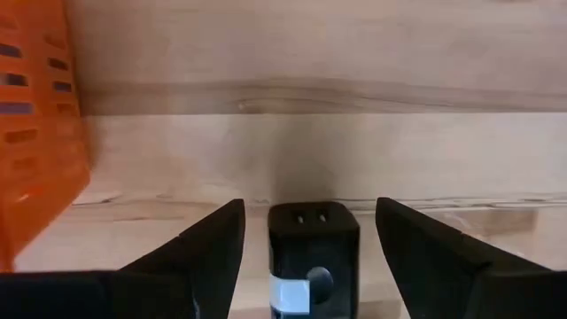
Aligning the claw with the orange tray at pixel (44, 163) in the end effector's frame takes 8.2 centimeters to the left and 2.6 centimeters up.
